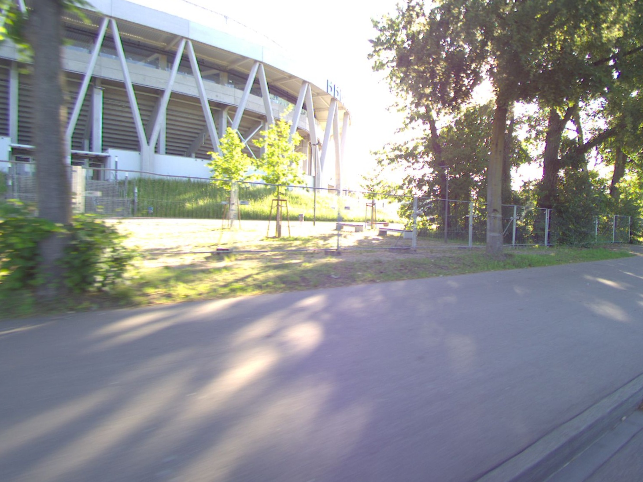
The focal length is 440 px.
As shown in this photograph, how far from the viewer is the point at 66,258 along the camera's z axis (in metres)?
5.85

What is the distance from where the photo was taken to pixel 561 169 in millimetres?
23620

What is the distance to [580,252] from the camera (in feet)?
59.3

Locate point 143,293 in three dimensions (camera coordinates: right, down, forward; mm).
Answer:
(-2513, 717, 6377)

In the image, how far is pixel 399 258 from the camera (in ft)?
38.5

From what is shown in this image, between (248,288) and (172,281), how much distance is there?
3.89 feet

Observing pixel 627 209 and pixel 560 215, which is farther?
pixel 627 209

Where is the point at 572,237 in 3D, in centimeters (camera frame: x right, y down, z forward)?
(1365, -19, 2301)

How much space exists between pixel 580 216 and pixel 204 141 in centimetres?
5916

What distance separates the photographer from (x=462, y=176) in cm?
2733

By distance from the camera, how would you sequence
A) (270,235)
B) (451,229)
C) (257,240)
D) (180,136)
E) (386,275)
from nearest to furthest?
(386,275) < (257,240) < (270,235) < (451,229) < (180,136)

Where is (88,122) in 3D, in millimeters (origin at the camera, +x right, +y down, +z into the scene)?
(-30336, -14923, 58547)

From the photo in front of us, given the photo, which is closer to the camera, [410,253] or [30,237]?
[30,237]

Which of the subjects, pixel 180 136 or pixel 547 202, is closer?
pixel 547 202

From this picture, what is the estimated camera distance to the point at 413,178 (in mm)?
27972

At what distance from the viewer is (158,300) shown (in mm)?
6275

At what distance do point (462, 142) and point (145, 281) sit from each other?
86.6 feet

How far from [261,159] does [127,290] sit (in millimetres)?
13901

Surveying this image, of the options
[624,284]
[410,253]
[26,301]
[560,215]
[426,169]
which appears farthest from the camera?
[426,169]

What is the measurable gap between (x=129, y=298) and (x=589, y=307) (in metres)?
7.21

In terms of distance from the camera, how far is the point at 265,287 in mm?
7536

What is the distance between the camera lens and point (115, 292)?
6172 mm

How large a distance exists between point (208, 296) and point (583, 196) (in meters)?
22.2
